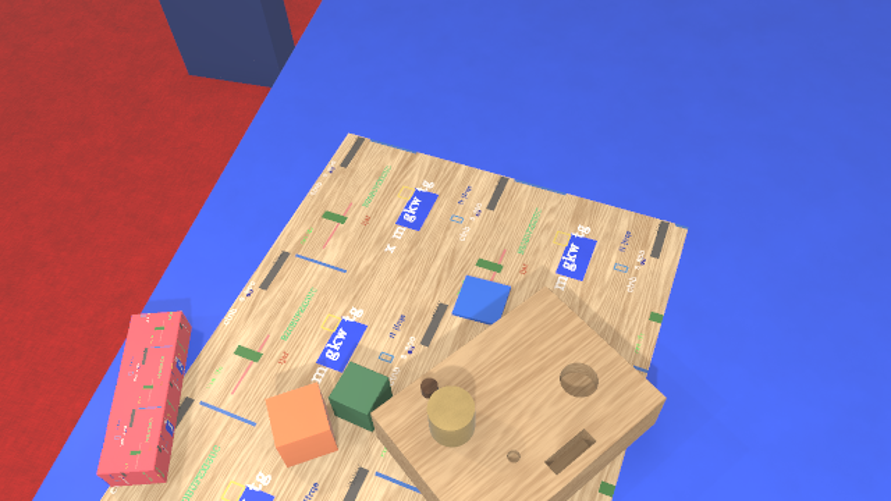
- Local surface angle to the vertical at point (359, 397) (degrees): 90°
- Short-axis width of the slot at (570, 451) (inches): 0.6in
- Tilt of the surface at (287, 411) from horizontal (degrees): 0°
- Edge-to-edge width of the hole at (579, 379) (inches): 1.3in
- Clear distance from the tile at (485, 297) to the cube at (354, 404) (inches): 4.2in
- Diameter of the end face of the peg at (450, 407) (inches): 1.5in
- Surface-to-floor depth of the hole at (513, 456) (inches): 0.3in
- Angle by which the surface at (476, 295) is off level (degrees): 0°
